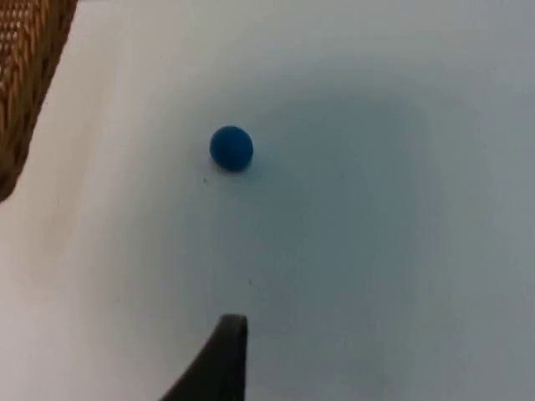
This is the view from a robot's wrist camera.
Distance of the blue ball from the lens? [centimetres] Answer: 47.8
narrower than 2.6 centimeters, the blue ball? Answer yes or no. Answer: No
